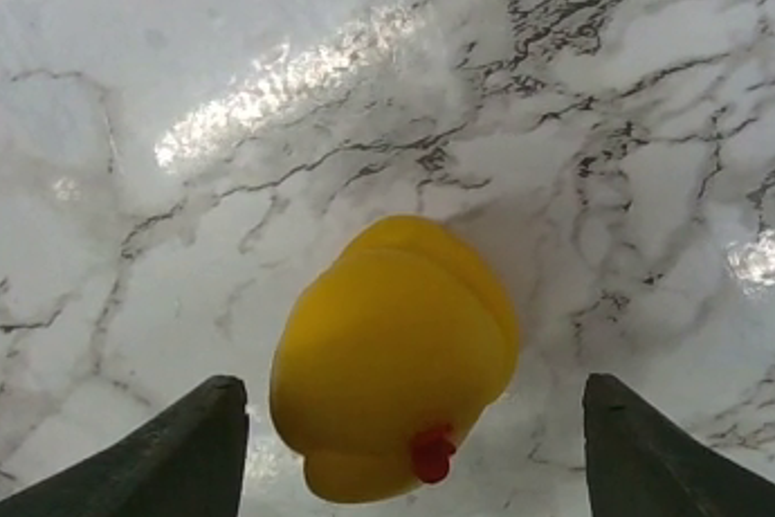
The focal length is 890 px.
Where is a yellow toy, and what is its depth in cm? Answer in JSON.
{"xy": [394, 356], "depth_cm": 13.4}
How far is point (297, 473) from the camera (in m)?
0.20
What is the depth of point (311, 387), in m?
0.14
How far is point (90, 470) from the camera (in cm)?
10.3
